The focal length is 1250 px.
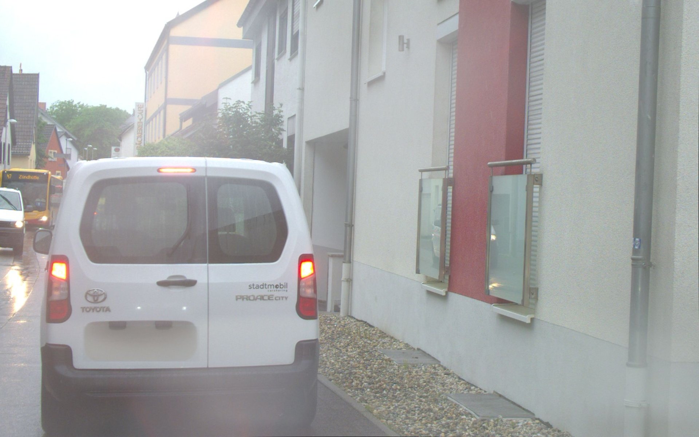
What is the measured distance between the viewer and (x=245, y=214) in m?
7.75

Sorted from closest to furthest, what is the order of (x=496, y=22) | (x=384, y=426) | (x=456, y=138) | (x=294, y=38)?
(x=384, y=426) < (x=496, y=22) < (x=456, y=138) < (x=294, y=38)

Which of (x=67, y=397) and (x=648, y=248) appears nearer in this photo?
(x=648, y=248)

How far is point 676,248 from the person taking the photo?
22.0 feet

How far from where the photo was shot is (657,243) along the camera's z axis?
679cm

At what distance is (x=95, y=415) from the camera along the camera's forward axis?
24.6ft

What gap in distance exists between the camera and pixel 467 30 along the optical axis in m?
11.5

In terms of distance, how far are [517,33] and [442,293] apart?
3025mm

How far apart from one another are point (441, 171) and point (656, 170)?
5192 mm

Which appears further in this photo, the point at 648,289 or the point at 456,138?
the point at 456,138

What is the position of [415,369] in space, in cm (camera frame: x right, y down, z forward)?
(62, 140, 1134)

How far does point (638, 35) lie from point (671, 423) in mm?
2258

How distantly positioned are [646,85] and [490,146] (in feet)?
10.9

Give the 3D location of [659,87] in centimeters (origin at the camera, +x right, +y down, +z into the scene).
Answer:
(168, -67, 670)

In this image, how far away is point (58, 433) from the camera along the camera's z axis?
24.4 feet

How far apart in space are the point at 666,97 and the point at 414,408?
12.3 feet

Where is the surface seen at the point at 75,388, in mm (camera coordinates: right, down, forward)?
(-1623, 1034, 7459)

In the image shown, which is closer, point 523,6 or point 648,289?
point 648,289

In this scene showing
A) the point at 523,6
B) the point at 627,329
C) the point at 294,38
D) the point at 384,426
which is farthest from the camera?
the point at 294,38

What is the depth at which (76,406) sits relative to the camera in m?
7.51

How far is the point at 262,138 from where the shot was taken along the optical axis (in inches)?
910

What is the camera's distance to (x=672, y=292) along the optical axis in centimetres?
674

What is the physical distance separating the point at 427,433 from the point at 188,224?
2205 millimetres
